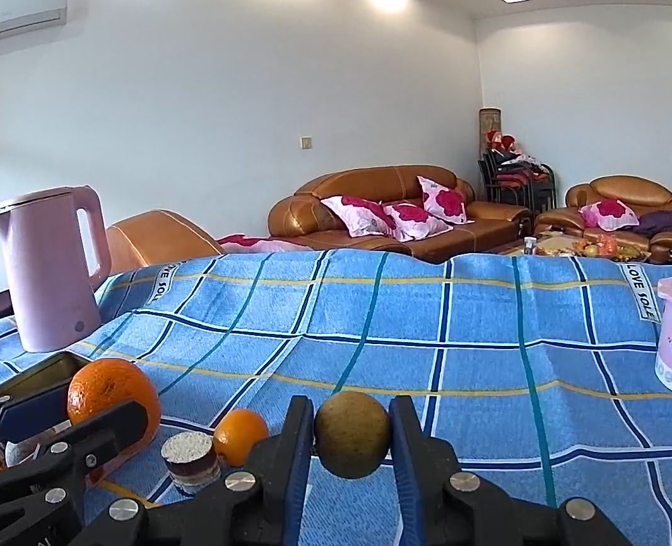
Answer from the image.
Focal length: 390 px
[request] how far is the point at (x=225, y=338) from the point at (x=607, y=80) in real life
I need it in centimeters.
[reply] My estimate is 436.9 centimeters.
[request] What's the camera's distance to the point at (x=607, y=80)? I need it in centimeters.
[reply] The point at (x=607, y=80) sits about 291.1 centimeters away.
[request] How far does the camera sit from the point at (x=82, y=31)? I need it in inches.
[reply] It's about 66.4 inches away.
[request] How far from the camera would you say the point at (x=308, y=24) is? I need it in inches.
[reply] It's 104.6 inches away.
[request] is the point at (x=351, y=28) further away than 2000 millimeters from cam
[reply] yes
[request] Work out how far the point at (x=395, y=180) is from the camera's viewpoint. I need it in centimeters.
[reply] I'd say 306.7 centimeters.
